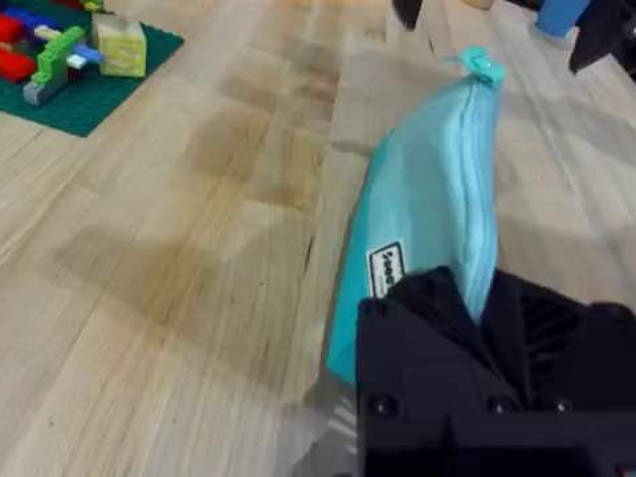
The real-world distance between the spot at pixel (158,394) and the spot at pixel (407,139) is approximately 18 cm.
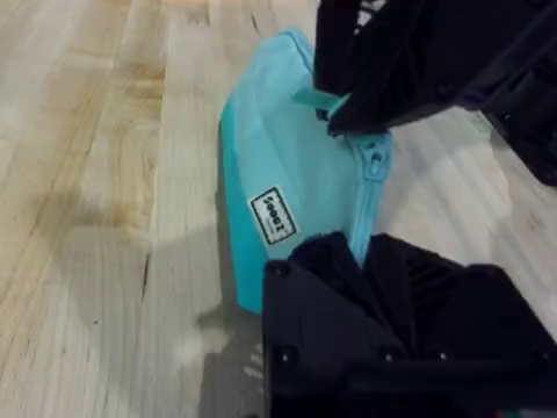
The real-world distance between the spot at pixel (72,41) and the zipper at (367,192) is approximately 34 cm.
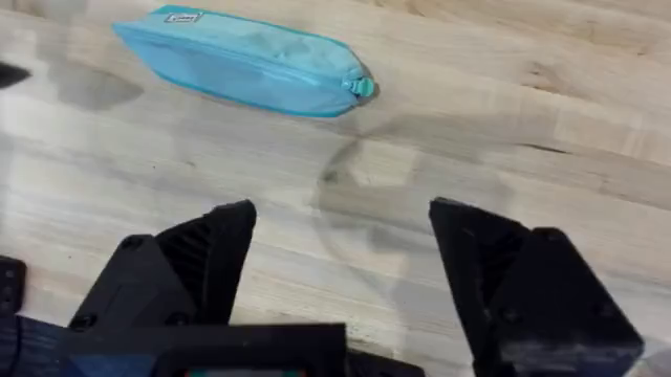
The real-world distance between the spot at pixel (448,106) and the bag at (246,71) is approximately 21 cm.
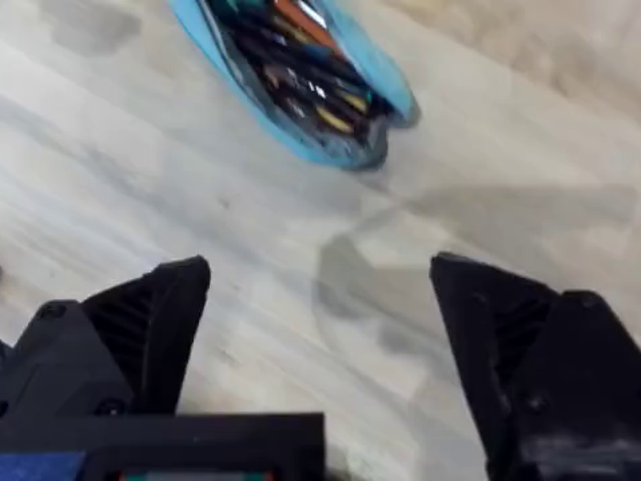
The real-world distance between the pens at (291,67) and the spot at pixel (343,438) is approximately 33 cm.
